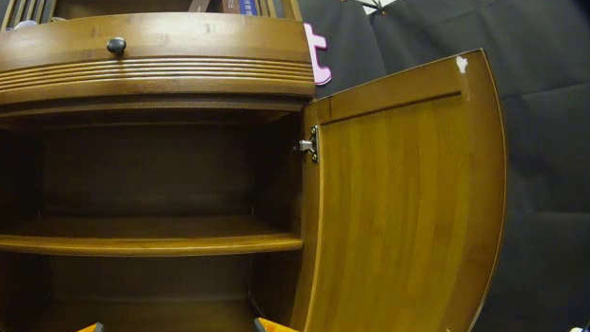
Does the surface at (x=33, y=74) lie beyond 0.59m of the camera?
no
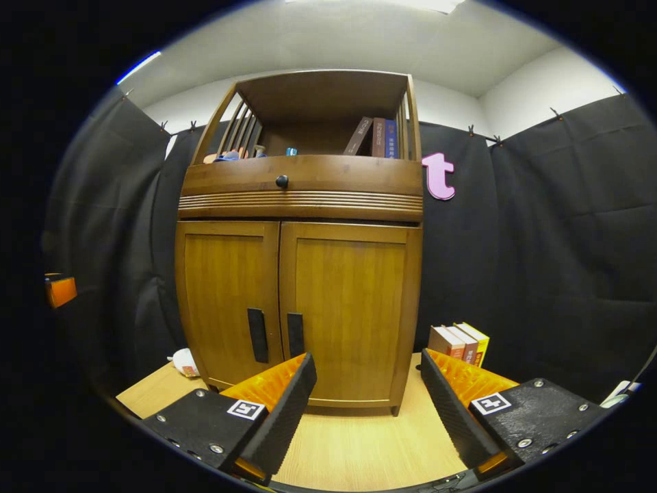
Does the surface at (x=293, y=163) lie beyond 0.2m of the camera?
yes
